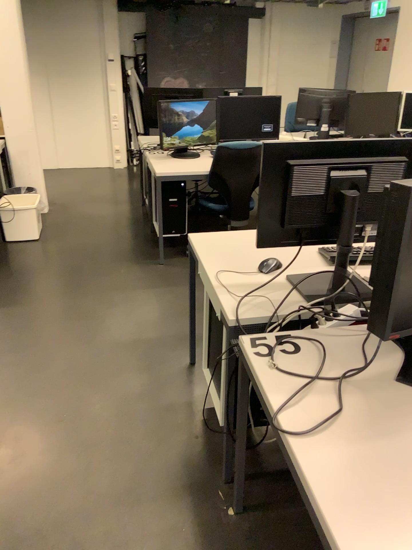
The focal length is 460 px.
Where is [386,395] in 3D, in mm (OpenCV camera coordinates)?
(444, 309, 1118)

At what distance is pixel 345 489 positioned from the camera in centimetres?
87

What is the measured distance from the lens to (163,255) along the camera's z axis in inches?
146

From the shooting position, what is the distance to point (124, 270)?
3.47 metres

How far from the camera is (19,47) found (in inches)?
167

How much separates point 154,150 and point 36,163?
4.62ft

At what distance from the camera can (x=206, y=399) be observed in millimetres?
2156

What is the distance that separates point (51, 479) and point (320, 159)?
1526 millimetres

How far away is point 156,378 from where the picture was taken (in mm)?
2316

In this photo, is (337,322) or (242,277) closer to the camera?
(337,322)

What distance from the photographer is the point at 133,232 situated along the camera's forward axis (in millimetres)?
4254

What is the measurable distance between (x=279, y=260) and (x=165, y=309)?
1281 millimetres

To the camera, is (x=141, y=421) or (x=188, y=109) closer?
(x=141, y=421)

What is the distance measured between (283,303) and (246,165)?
187 cm

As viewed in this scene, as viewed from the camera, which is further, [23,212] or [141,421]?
[23,212]

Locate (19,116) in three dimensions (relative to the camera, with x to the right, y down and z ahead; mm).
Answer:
(-1784, -1467, 4383)

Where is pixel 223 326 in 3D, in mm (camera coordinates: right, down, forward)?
(59, 189, 1502)

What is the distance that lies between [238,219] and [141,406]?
1.68 meters

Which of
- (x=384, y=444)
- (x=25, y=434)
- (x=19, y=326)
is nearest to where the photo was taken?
(x=384, y=444)

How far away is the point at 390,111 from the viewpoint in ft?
13.2

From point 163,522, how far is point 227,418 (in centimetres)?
44

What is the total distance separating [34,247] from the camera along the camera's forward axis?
3.88m

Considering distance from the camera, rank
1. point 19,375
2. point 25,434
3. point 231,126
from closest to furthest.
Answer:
point 25,434 < point 19,375 < point 231,126
